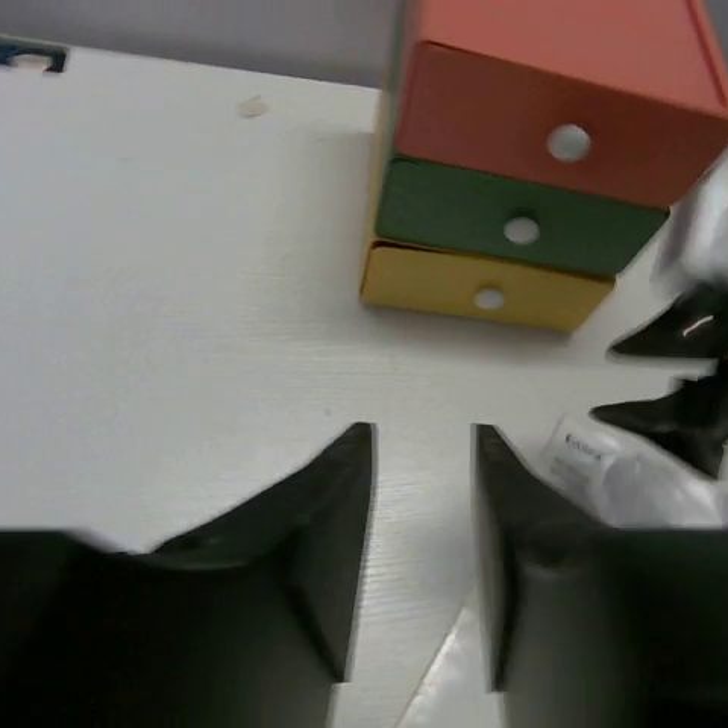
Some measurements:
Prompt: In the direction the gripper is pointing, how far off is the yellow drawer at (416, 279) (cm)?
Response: That'd be 24 centimetres.

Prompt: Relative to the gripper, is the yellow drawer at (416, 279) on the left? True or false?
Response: true

